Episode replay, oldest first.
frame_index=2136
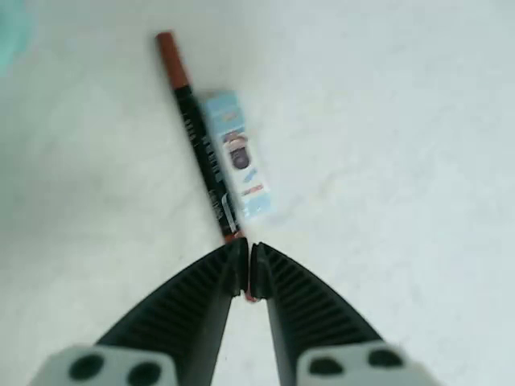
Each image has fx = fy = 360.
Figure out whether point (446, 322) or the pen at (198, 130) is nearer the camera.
The pen at (198, 130).
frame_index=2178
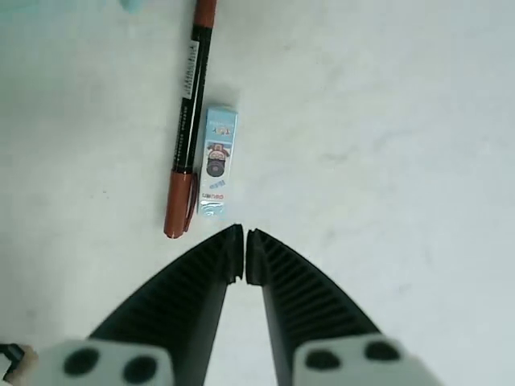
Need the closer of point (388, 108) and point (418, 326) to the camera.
Point (388, 108).
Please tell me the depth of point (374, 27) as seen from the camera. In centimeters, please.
20.0 cm.
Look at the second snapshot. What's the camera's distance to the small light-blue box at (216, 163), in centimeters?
21.0 cm.
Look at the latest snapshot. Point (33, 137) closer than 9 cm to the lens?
No.
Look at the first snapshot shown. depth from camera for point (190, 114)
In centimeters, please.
20.7 cm.
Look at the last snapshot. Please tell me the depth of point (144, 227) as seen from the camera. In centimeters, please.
22.0 cm.
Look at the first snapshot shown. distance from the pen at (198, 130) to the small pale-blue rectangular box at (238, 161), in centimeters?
2.9 cm.
